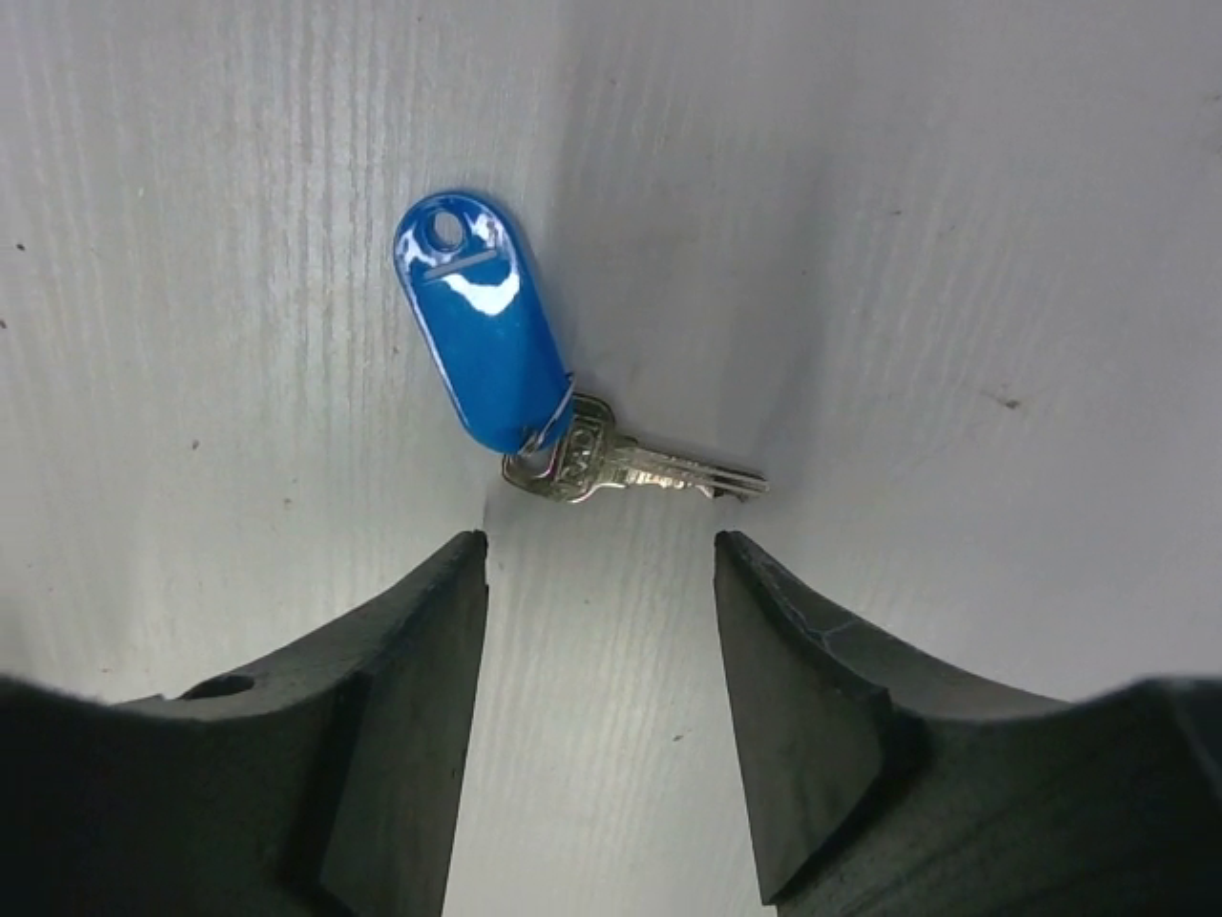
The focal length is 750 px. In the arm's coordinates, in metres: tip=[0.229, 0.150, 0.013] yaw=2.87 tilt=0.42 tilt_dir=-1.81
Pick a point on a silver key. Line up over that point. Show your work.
Silver key: at (592, 457)
Going straight down, the gripper lands at: (602, 528)
Error right in the picture ≈ -0.002 m
Error up in the picture ≈ 0.018 m
Picture right, in the arm's axes = (cos(yaw), sin(yaw)) = (cos(2.87), sin(2.87)) = (-0.963, 0.268)
Picture up, in the arm's axes = (-sin(yaw), cos(yaw)) = (-0.268, -0.963)
Move = error right × picture right + error up × picture up = -0.002 × (-0.963, 0.268) + 0.018 × (-0.268, -0.963) = (-0.003, -0.018) m
Target = tip + move = (0.229, 0.150) + (-0.003, -0.018) = (0.226, 0.132) m
Length of the move = √((-0.003)² + (-0.018)²) = 0.018 m
Lined up before the move (within 0.02 m)? 0.018 < 0.02, so yes
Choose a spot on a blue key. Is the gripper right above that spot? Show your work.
Blue key: at (461, 256)
Going straight down, the gripper lands at: (602, 528)
Error right in the picture ≈ -0.024 m
Error up in the picture ≈ 0.057 m
Picture right, in the arm's axes = (cos(yaw), sin(yaw)) = (cos(2.87), sin(2.87)) = (-0.963, 0.268)
Picture up, in the arm's axes = (-sin(yaw), cos(yaw)) = (-0.268, -0.963)
Move = error right × picture right + error up × picture up = -0.024 × (-0.963, 0.268) + 0.057 × (-0.268, -0.963) = (0.008, -0.061) m
Target = tip + move = (0.229, 0.150) + (0.008, -0.061) = (0.237, 0.089) m
Length of the move = √(0.008² + (-0.061)²) = 0.062 m
Lined up (within 0.02 m)? 0.062 ≥ 0.02, so no
